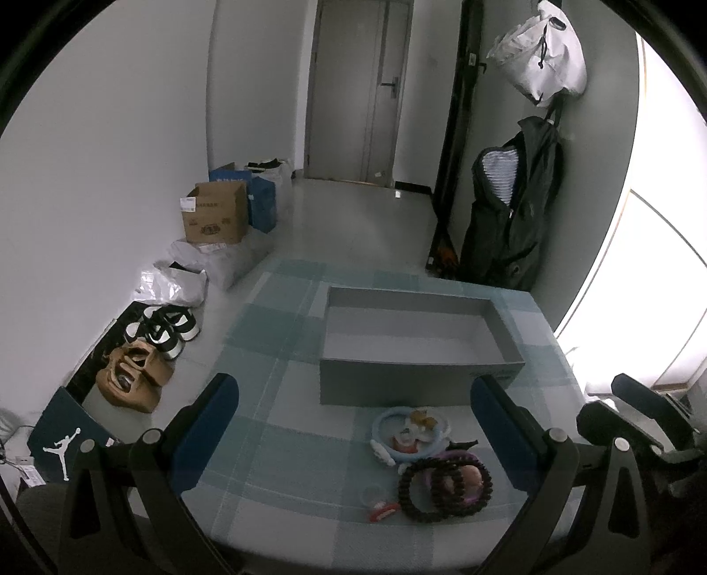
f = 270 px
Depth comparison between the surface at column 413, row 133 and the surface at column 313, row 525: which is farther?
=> the surface at column 413, row 133
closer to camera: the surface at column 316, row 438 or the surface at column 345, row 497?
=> the surface at column 345, row 497
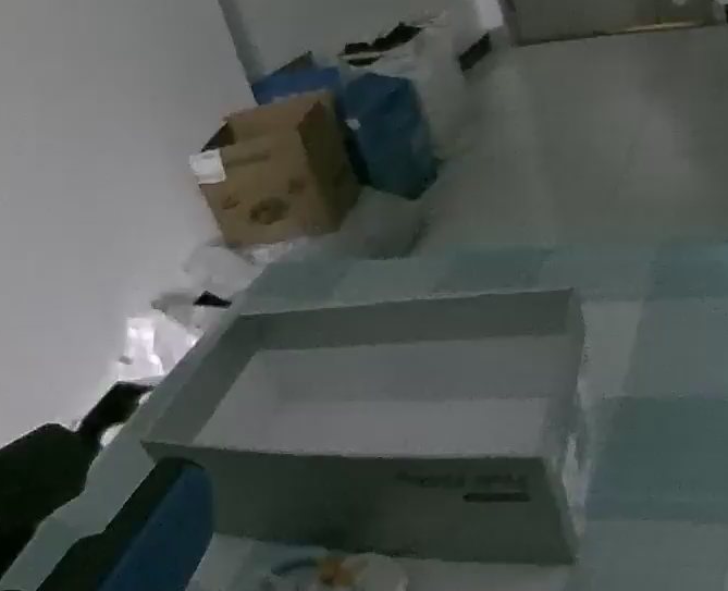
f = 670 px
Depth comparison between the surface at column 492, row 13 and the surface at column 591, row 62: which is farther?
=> the surface at column 492, row 13
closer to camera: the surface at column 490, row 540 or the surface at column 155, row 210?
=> the surface at column 490, row 540
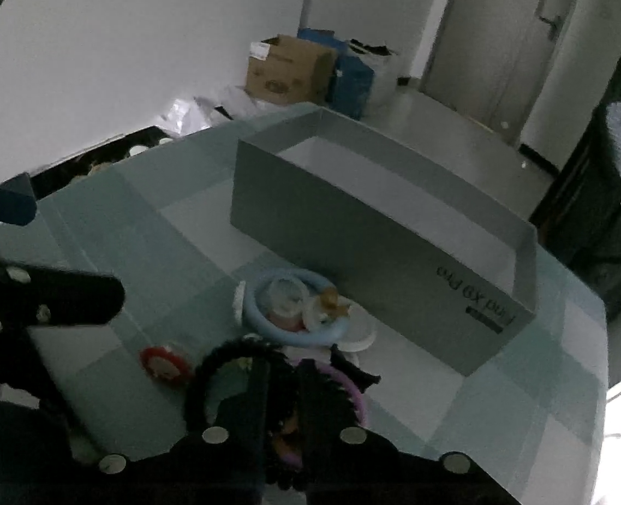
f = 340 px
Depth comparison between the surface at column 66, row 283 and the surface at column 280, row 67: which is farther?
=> the surface at column 280, row 67
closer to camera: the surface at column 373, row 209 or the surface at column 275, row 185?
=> the surface at column 373, row 209
